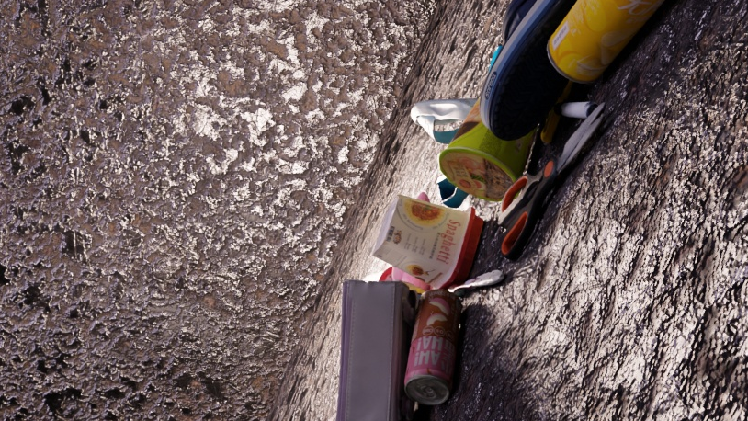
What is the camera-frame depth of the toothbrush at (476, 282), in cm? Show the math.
Edge pixels: (448, 291), (504, 275)
True span across the line of sight: about 7.3 cm
Apparent span = sqrt((504 - 448)^2 + (291 - 275)^2) = 58 px
Focal length: about 840 px
Distance = focal length * true span / apparent span = 840 * 7.3 / 58 = 105.7 cm
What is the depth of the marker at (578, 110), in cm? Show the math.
Edge pixels: (554, 110), (602, 108)
True span across the line of sight: about 5.2 cm
Apparent span = sqrt((602 - 554)^2 + (110 - 108)^2) = 48 px
Distance = focal length * true span / apparent span = 840 * 5.2 / 48 = 91.0 cm
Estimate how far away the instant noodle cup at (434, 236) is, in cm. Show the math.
Edge pixels: (380, 229), (476, 254)
True span across the line of sight: about 13.8 cm
Apparent span = sqrt((476 - 380)^2 + (254 - 229)^2) = 99 px
Distance = focal length * true span / apparent span = 840 * 13.8 / 99 = 117.1 cm
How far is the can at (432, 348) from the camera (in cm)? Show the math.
Edge pixels: (443, 289), (424, 405)
True span across the line of sight: about 14.5 cm
Apparent span = sqrt((443 - 424)^2 + (405 - 289)^2) = 118 px
Distance = focal length * true span / apparent span = 840 * 14.5 / 118 = 103.2 cm
